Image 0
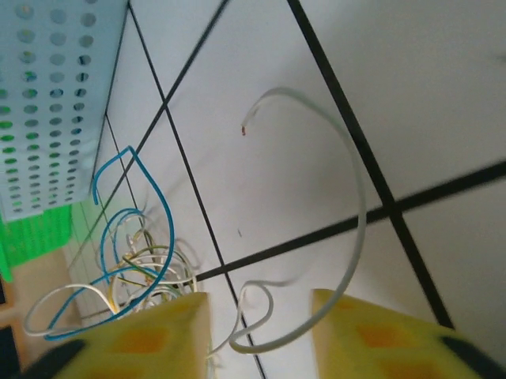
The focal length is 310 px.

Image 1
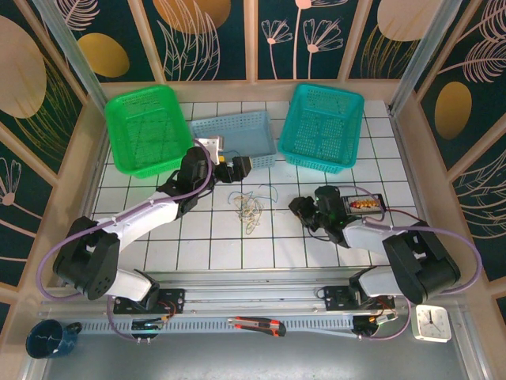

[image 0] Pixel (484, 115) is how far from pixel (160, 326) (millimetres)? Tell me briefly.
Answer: Around 87mm, point to point.
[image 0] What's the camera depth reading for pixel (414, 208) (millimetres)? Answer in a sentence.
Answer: Its depth is about 84mm.
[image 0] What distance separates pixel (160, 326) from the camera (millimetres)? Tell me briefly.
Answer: 71mm, roughly.
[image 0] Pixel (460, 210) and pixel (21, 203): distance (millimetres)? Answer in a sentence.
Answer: That's roughly 361mm.
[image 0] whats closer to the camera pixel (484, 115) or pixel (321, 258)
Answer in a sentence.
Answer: The nearer one is pixel (484, 115).
